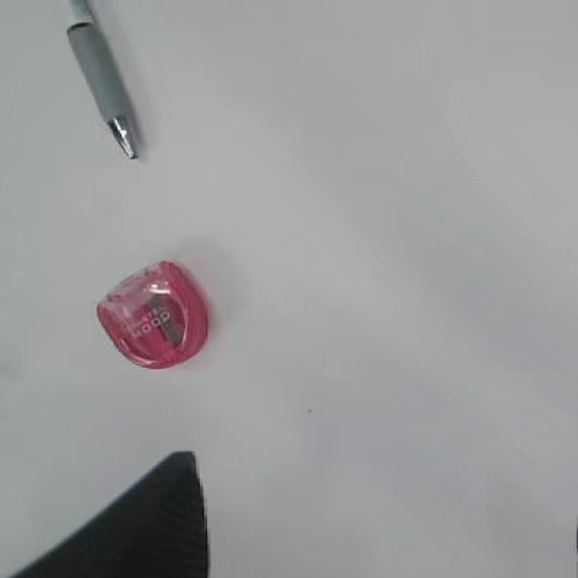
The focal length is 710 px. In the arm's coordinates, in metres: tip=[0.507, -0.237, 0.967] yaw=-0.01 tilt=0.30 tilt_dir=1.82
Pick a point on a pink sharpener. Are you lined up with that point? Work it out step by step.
Pink sharpener: at (155, 315)
Where the gripper would land: (413, 322)
Offset right in the picture: about -0.104 m
Offset up in the picture: about 0.004 m
Picture right, in the arm's axes = (cos(yaw), sin(yaw)) = (cos(-0.01), sin(-0.01)) = (1.000, -0.010)
Picture up, in the arm's axes = (-sin(yaw), cos(yaw)) = (0.010, 1.000)
Move = offset right * picture right + offset up * picture up = -0.104 * (1.000, -0.010) + 0.004 * (0.010, 1.000) = (-0.104, 0.005) m
New position = tip + move = (0.507, -0.237) + (-0.104, 0.005) = (0.403, -0.232) m
Length of the move = sqrt((-0.104)^2 + 0.005^2) = 0.104 m
Lined up (within 0.02 m)? 0.104 >= 0.02, so no
